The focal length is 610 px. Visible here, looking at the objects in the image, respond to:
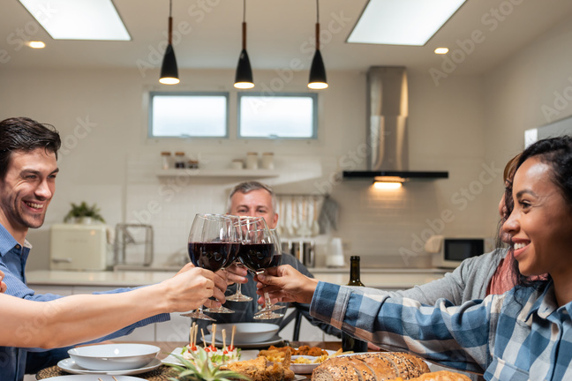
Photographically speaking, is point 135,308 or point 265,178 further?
point 265,178

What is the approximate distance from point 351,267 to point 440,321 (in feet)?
2.51

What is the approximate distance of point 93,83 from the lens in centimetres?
594

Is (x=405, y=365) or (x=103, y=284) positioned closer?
(x=405, y=365)

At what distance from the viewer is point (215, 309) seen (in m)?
1.54

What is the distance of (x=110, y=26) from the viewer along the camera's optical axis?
4.69 m

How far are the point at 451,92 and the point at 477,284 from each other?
439 centimetres

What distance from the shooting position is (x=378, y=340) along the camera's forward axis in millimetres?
1534

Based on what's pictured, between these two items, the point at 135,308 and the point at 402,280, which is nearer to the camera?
the point at 135,308

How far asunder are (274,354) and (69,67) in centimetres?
497

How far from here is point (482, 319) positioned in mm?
1437

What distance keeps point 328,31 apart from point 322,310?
12.1 ft

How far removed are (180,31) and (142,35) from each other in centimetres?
34

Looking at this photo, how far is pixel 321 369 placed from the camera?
4.23ft

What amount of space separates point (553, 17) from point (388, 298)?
3.85 metres

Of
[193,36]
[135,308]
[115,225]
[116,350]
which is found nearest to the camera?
[135,308]

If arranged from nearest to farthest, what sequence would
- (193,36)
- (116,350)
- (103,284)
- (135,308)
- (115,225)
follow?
(135,308)
(116,350)
(103,284)
(193,36)
(115,225)

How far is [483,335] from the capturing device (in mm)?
1435

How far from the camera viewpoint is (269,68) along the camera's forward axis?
6062 mm

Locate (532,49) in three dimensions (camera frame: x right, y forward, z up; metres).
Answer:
(2.02, 5.20, 1.16)

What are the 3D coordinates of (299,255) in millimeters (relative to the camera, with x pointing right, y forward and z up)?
(123, 5708, -609)

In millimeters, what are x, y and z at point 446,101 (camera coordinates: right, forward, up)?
(1602, 6286, 891)

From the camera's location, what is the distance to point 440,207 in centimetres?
621
